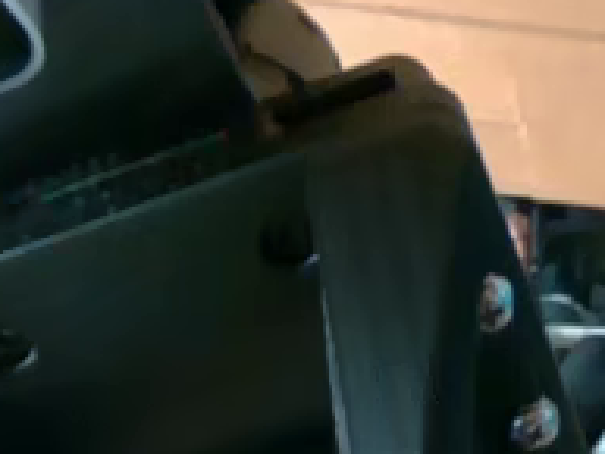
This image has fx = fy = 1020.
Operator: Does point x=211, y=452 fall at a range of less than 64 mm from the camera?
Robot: No.
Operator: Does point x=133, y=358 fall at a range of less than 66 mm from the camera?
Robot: No.
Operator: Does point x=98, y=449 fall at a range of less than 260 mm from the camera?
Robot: Yes.
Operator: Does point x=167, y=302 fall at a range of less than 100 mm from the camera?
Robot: No.
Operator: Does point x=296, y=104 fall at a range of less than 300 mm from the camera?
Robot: Yes.
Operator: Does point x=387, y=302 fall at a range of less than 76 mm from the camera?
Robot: No.
